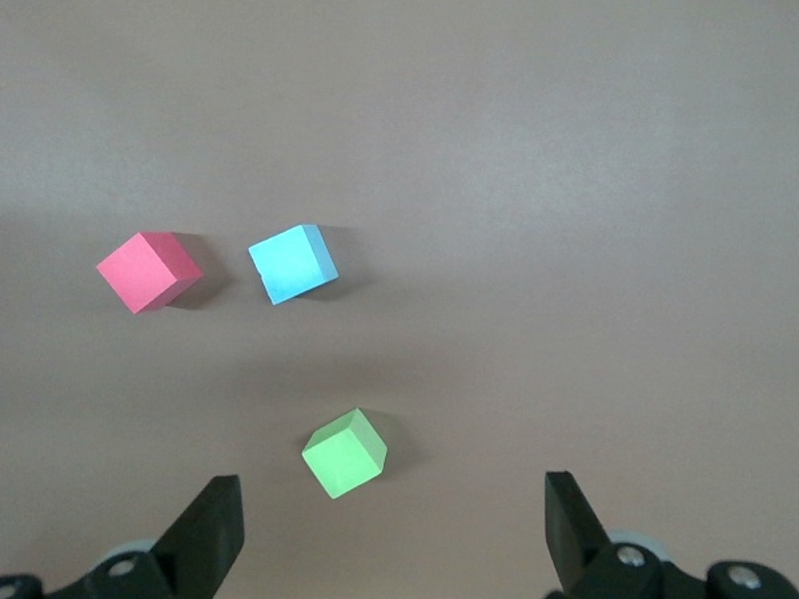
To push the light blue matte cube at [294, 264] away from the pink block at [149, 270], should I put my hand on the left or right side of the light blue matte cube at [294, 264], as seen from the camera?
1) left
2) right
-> 1)
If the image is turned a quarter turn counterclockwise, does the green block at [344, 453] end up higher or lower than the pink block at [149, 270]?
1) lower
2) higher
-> 2)
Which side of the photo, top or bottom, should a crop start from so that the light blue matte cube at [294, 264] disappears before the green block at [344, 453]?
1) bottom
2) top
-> 2)
